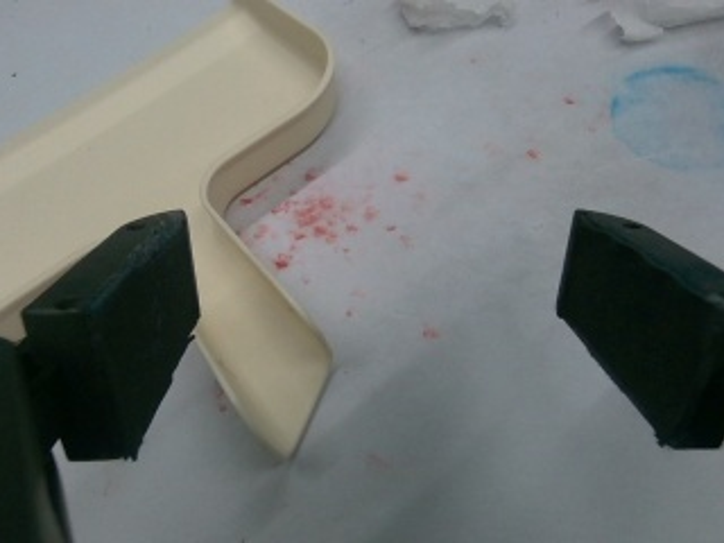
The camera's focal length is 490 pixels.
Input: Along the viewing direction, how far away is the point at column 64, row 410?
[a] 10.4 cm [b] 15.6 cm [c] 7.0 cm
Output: [c] 7.0 cm
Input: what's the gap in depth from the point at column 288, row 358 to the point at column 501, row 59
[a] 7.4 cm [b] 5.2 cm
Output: [b] 5.2 cm
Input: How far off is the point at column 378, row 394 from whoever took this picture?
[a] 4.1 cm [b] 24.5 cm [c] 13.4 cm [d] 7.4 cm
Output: [c] 13.4 cm
